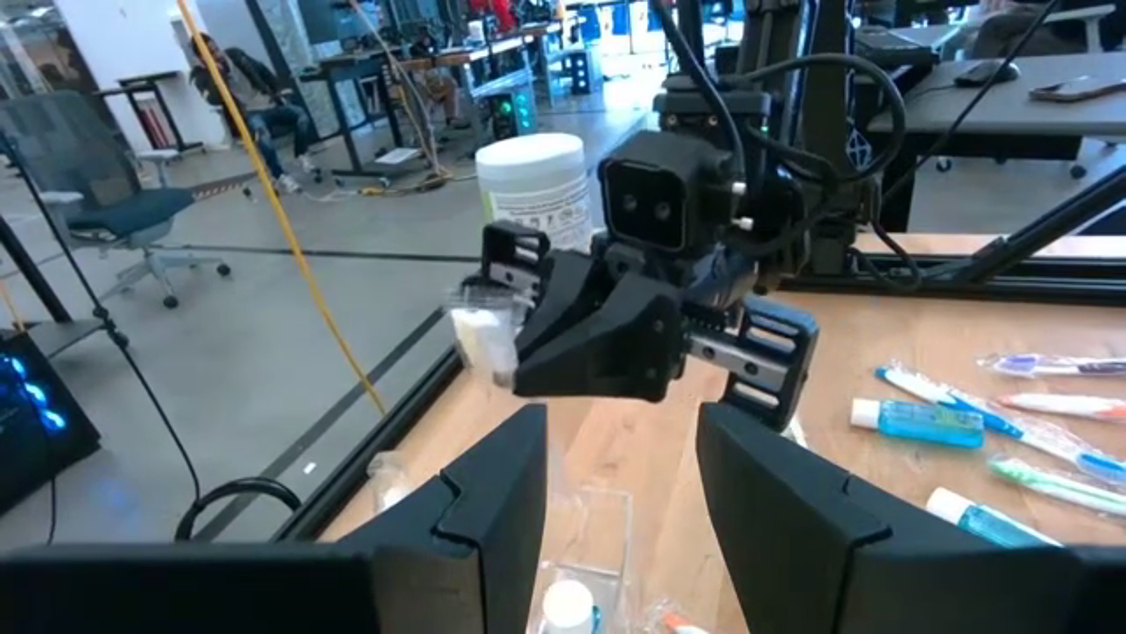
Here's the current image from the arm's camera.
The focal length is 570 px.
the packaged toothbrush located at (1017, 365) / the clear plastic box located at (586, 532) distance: 41.1 cm
